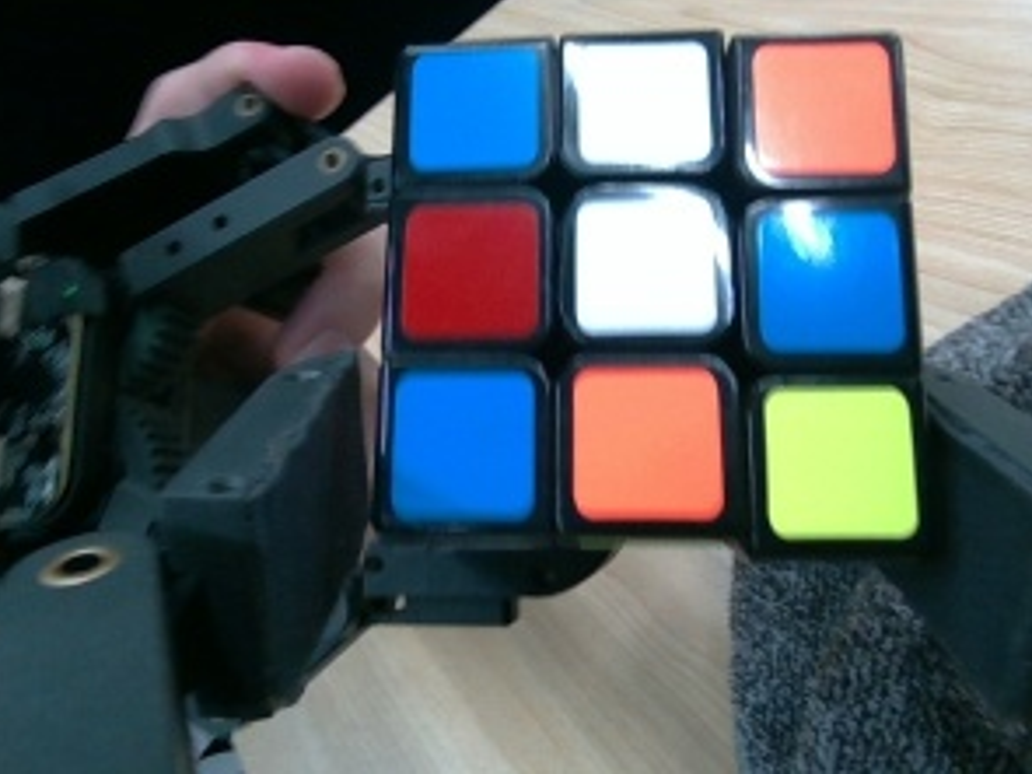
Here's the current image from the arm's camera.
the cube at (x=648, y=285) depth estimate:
7.8 cm
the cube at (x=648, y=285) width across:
1.6 cm
